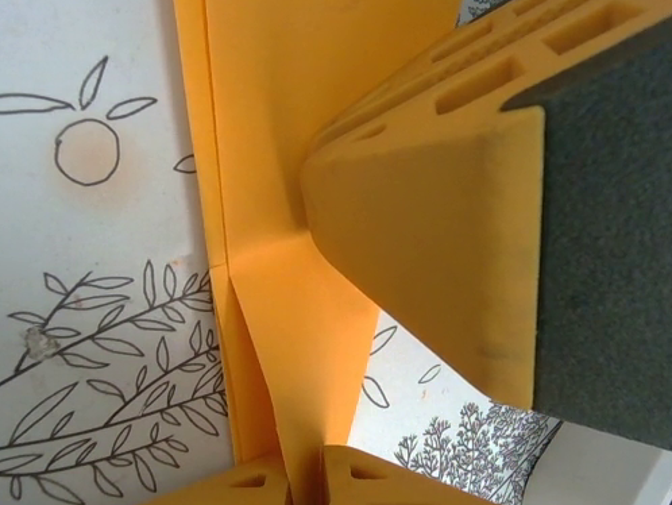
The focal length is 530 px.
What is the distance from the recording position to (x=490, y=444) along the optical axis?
0.457 feet

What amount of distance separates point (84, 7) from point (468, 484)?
13.0cm

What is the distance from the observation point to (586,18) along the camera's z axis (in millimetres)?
60

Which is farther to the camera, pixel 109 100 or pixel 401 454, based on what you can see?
pixel 401 454

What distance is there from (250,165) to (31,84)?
30 millimetres

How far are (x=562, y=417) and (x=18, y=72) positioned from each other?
74 millimetres

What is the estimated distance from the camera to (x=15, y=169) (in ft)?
0.195

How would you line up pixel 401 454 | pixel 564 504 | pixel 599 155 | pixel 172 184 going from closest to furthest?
pixel 599 155 → pixel 172 184 → pixel 401 454 → pixel 564 504

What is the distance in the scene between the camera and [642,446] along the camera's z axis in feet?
0.491

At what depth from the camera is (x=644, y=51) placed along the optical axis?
4.3cm

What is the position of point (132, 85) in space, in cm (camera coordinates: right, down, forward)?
(-2.6, -2.2, 6.8)

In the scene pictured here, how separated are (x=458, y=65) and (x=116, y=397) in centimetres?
6.5

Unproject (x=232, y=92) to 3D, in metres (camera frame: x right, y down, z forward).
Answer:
(-0.015, -0.023, 0.076)

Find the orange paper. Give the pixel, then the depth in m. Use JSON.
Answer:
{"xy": [277, 47], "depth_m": 0.079}

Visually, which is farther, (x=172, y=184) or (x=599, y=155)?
(x=172, y=184)

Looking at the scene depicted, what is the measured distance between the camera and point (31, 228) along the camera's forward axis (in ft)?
0.201

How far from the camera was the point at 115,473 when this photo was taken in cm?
7.1

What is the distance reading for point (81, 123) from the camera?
0.064m
